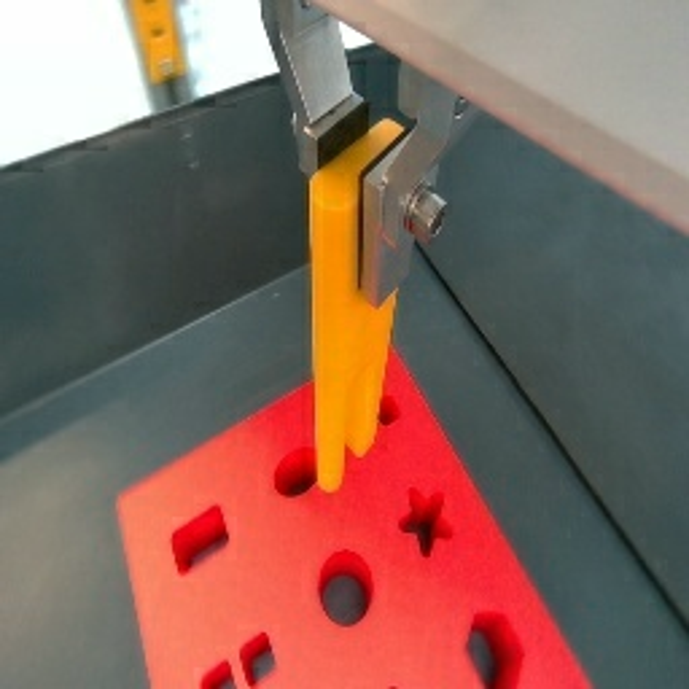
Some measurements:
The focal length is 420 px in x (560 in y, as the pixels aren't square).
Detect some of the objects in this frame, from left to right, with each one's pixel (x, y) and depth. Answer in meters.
- yellow level tool: [154, 22]; 0.356 m
- red shape sorting board: [243, 571]; 0.274 m

